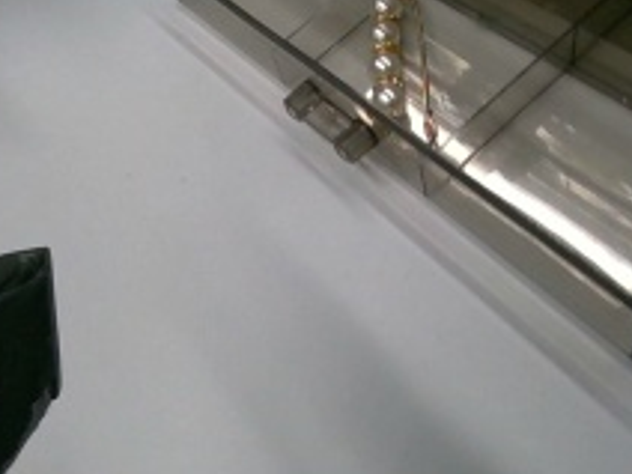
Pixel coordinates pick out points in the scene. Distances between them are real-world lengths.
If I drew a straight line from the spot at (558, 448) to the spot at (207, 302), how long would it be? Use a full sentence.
The 3D distance between the spot at (558, 448) and the spot at (207, 302) comes to 10.5 cm.
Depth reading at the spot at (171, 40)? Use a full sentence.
The spot at (171, 40) appears at a camera distance of 26.4 cm.
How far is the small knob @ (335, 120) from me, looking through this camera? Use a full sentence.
From the viewpoint of this photo, the small knob @ (335, 120) is 20.0 cm away.
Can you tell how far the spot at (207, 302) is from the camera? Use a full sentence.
The spot at (207, 302) has a depth from the camera of 19.9 cm.
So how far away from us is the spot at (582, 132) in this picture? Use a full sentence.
Along the camera's viewing axis, the spot at (582, 132) is 19.8 cm out.
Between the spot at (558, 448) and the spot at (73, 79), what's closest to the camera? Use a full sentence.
Comparing the spot at (558, 448) with the spot at (73, 79), the nearer to the camera is the spot at (558, 448).
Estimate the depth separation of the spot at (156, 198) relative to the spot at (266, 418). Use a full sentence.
From the viewpoint, the spot at (156, 198) is farther than the spot at (266, 418) by approximately 4.7 cm.
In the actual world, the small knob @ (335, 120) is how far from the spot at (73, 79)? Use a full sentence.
From the small knob @ (335, 120) to the spot at (73, 79) it is 13.0 cm.
